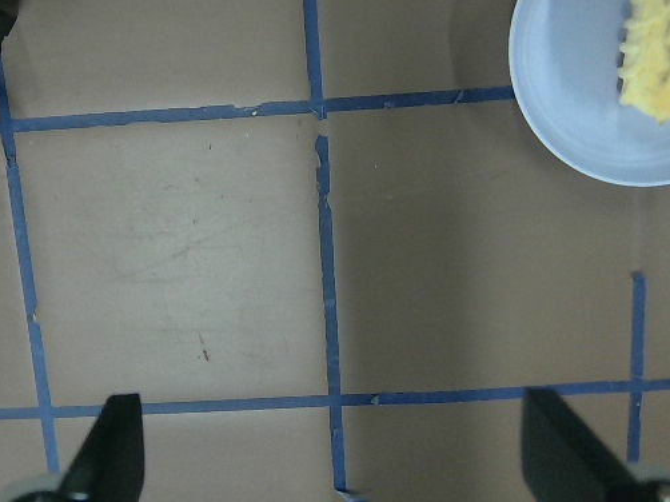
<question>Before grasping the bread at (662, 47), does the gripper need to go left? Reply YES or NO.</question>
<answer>NO.</answer>
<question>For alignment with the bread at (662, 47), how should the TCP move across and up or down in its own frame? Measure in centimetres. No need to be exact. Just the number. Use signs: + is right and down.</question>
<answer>(26, -12)</answer>
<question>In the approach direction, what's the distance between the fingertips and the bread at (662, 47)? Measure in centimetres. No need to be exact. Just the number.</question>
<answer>30</answer>
